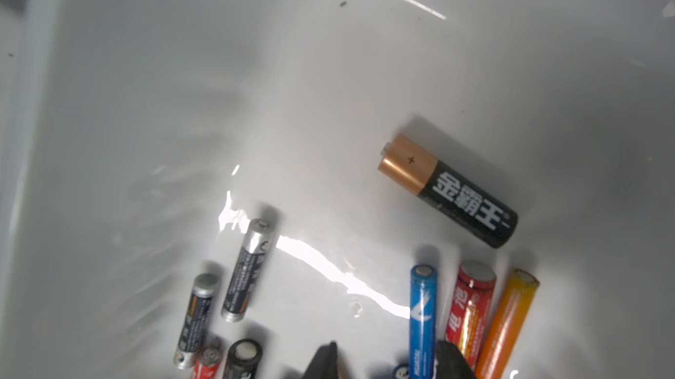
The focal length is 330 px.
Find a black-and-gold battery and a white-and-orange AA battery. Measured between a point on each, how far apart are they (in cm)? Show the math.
Black-and-gold battery: pixel (418, 171), depth ≈ 10.6 cm
White-and-orange AA battery: pixel (505, 326), depth ≈ 12.2 cm
Offset across the image ≈ 6.4 cm
Depth offset = 12.2 − 10.6 = 1.6 cm
Total distance = √(offset across the image² + depth offset²) = √(6.4² + 1.6²) = 6.6 cm
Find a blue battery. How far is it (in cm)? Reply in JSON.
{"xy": [424, 286], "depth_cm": 12.3}
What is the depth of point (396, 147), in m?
0.108
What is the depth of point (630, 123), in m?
0.106
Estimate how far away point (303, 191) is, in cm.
12.8
